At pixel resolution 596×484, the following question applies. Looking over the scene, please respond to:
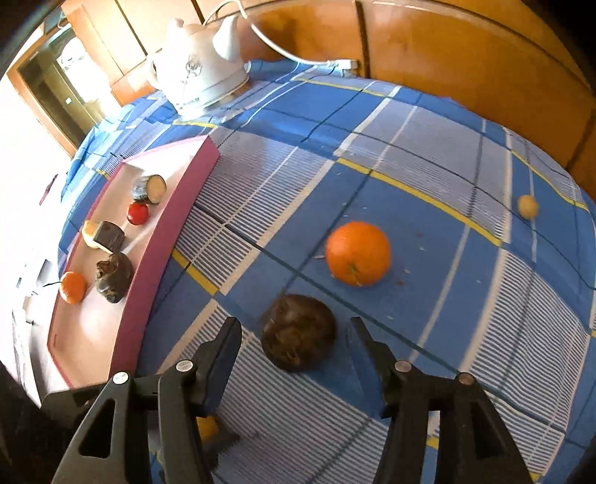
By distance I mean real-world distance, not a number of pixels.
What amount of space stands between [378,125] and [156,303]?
0.282 meters

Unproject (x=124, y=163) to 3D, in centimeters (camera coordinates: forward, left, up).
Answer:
(25.9, 25.9, 14.9)

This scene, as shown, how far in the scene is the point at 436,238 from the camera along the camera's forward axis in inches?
5.81

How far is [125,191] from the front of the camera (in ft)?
0.856

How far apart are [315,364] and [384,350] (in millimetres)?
48

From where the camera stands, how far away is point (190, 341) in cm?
15.0

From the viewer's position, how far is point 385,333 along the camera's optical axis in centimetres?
13.1

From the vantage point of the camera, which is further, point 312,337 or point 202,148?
point 202,148

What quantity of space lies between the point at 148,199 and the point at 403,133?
11.11 inches

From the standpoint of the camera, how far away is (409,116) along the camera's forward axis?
0.208 meters

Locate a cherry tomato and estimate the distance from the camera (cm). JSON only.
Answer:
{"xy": [137, 213], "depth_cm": 19.8}

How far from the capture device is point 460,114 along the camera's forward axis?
0.196m

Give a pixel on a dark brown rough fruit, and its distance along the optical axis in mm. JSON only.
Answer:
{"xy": [298, 331], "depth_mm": 112}

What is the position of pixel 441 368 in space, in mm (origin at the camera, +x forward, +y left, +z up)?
(112, -94, -69)

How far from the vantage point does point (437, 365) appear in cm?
11.3

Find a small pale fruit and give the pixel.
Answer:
(527, 207)

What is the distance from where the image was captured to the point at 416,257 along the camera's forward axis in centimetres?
14.6

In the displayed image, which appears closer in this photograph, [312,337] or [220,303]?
[312,337]

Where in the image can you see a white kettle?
(197, 71)

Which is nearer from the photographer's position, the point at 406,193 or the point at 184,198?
the point at 406,193

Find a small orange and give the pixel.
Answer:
(73, 287)

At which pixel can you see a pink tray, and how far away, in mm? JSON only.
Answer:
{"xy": [179, 216], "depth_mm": 187}

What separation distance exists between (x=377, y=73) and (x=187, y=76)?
0.308 meters
